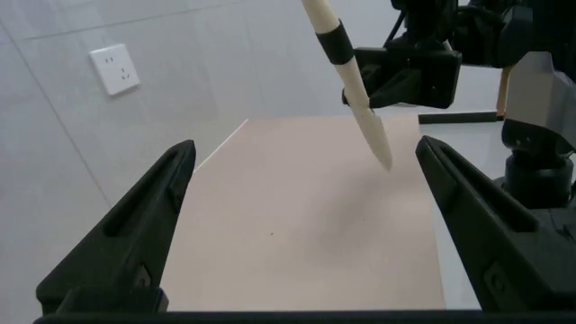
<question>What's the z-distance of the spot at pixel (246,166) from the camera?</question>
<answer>83.2 centimetres</answer>
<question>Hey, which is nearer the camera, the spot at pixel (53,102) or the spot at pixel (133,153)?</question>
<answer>the spot at pixel (53,102)</answer>
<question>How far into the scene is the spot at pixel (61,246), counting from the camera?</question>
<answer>49.1 centimetres</answer>
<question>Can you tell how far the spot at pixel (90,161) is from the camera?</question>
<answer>54.1 centimetres</answer>
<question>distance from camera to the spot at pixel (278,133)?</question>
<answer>101.3 centimetres</answer>
